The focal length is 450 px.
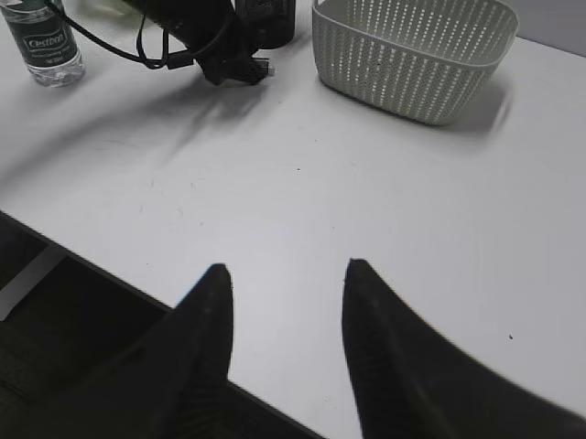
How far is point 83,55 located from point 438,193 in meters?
0.44

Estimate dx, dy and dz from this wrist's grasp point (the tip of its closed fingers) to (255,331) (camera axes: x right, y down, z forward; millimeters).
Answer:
(-29, 73, 223)

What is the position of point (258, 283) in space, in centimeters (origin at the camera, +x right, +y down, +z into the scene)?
(-3.0, 6.7, 36.9)

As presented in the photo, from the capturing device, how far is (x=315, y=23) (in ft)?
1.58

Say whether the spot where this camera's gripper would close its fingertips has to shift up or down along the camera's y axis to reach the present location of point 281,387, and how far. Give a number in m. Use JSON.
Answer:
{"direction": "down", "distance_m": 0.105}

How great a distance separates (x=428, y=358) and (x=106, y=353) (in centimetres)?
102.9

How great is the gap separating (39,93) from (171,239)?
257 millimetres

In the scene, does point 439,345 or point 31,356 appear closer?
point 439,345

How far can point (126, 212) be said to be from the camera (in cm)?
40.8

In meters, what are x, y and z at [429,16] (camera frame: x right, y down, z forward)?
(0.164, -0.228, 0.551)

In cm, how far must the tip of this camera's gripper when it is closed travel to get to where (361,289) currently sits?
2.7

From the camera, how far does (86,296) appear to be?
103.8 centimetres

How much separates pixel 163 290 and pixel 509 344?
27.3 cm

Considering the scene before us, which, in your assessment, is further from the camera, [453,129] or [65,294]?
[65,294]

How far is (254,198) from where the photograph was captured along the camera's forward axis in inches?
16.68

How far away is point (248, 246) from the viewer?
15.37 inches

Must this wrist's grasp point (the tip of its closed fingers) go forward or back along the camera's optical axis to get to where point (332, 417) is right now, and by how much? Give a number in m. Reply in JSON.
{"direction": "forward", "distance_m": 0.188}

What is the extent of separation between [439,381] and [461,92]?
0.43 metres

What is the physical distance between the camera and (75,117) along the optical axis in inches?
18.98

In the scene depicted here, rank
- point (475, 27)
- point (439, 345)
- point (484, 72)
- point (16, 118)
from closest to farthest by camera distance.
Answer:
point (439, 345) < point (484, 72) < point (16, 118) < point (475, 27)

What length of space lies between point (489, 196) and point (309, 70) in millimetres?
258

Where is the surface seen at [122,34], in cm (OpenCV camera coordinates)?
(-22.2, -21.6, 58.1)

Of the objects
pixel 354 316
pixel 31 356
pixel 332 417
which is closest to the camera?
pixel 354 316

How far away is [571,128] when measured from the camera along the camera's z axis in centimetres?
50.8

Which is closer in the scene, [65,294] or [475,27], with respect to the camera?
[475,27]

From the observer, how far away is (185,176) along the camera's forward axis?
1.436 ft

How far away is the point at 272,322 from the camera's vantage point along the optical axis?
0.35 metres
